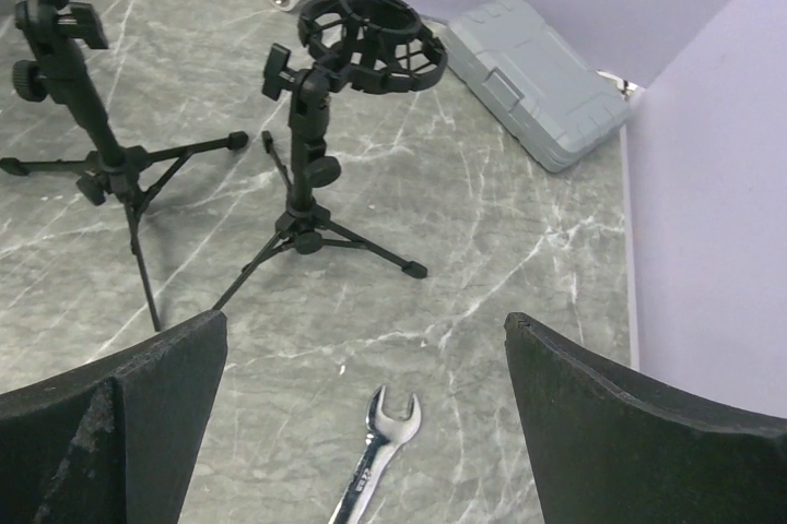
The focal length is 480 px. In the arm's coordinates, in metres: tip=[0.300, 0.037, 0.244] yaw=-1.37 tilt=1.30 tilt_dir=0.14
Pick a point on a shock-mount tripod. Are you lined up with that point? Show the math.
Shock-mount tripod: at (53, 75)
Spot straight below the gripper: (316, 410)
Error right in the image ≈ -0.157 m
Error up in the image ≈ 0.146 m
Image right, in the arm's axes = (cos(yaw), sin(yaw)) = (cos(-1.37), sin(-1.37)) = (0.199, -0.980)
Image up, in the arm's axes = (-sin(yaw), cos(yaw)) = (0.980, 0.199)
Move = error right · image right + error up · image up = -0.157 · (0.199, -0.980) + 0.146 · (0.980, 0.199) = (0.112, 0.183) m
New position = tip + move = (0.300, 0.037) + (0.112, 0.183) = (0.412, 0.220) m
Length of the move = √(0.112² + 0.183²) = 0.215 m
Lined up (within 0.02 m)? 0.215 ≥ 0.02, so no
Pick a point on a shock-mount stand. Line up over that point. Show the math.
Shock-mount stand: at (380, 26)
Spot straight below the gripper: (316, 410)
Error right in the image ≈ 0.014 m
Error up in the image ≈ 0.191 m
Image right, in the arm's axes = (cos(yaw), sin(yaw)) = (cos(-1.37), sin(-1.37)) = (0.199, -0.980)
Image up, in the arm's axes = (-sin(yaw), cos(yaw)) = (0.980, 0.199)
Move = error right · image right + error up · image up = 0.014 · (0.199, -0.980) + 0.191 · (0.980, 0.199) = (0.190, 0.024) m
New position = tip + move = (0.300, 0.037) + (0.190, 0.024) = (0.490, 0.061) m
Length of the move = √(0.190² + 0.024²) = 0.192 m
Lined up before moving (within 0.02 m)? 0.192 ≥ 0.02, so no
